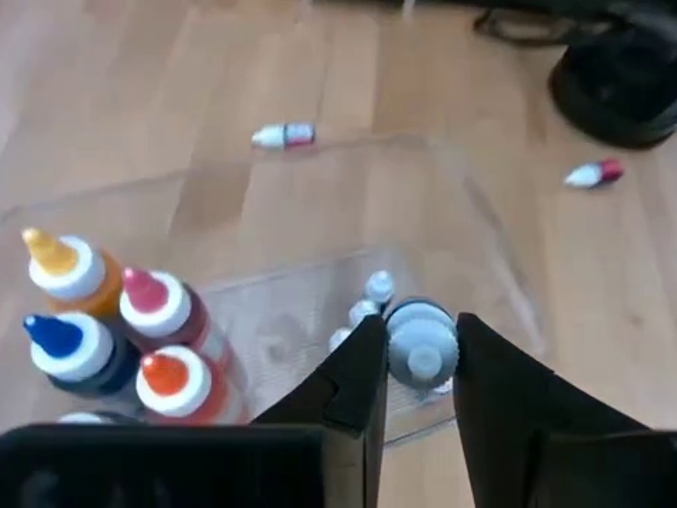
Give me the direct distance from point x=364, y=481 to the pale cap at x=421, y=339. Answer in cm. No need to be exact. 4 cm
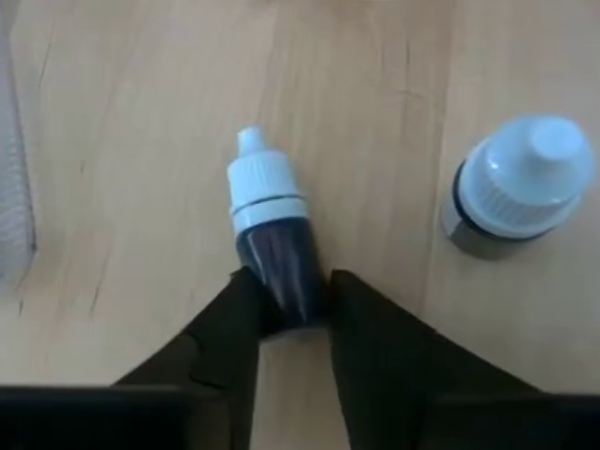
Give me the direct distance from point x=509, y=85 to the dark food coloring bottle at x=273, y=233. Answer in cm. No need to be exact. 6 cm
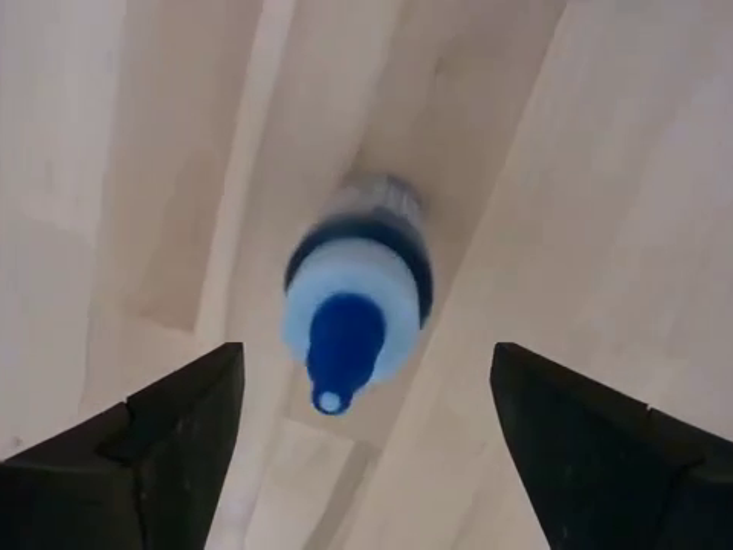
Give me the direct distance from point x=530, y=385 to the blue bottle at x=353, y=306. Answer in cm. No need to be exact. 3 cm
